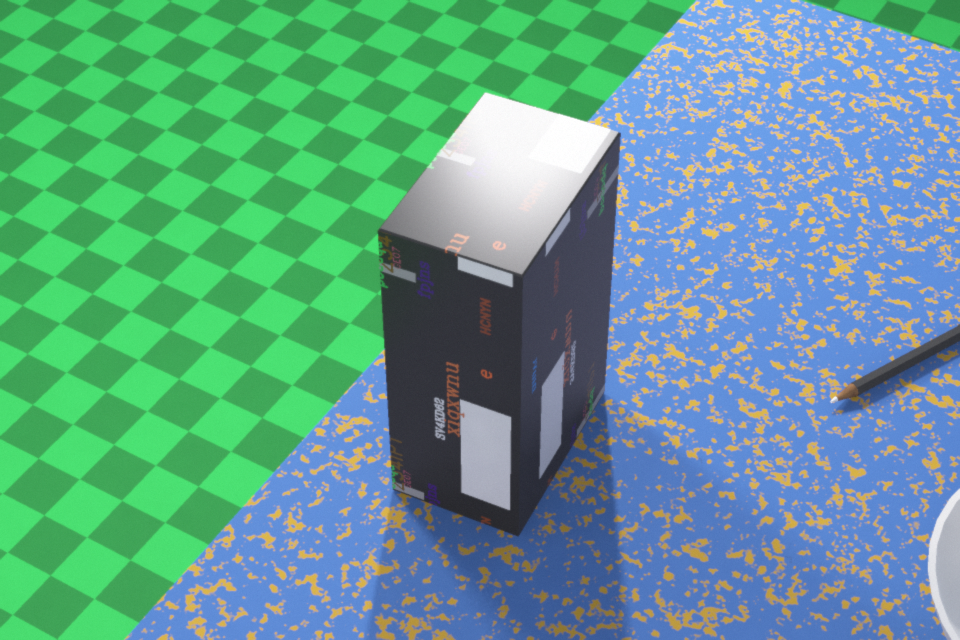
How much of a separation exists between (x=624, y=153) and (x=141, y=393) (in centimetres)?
83.5

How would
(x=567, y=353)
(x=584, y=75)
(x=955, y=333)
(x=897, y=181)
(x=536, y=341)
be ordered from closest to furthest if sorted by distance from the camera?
(x=536, y=341) < (x=567, y=353) < (x=955, y=333) < (x=897, y=181) < (x=584, y=75)

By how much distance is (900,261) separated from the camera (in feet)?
3.115

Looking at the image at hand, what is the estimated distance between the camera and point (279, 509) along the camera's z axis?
0.835m

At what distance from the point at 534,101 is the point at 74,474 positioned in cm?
68.0

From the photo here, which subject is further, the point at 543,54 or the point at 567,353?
the point at 543,54

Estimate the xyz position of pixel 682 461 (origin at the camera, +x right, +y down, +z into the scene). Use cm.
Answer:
(9.3, 6.5, 85.4)

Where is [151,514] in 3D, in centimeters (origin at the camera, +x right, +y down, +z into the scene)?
(-28.7, 17.0, 162.8)

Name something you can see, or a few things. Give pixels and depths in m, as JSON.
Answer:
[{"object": "box", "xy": [498, 308], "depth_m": 0.730}]

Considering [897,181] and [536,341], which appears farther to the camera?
[897,181]

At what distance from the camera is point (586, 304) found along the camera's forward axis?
0.807 m

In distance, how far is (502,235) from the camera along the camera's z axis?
28.66 inches

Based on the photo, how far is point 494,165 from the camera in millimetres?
758

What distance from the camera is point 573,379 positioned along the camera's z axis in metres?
0.826

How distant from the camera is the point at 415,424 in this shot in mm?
803

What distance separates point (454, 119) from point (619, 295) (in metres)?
1.109

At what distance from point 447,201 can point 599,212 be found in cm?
7.4

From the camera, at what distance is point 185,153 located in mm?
1979
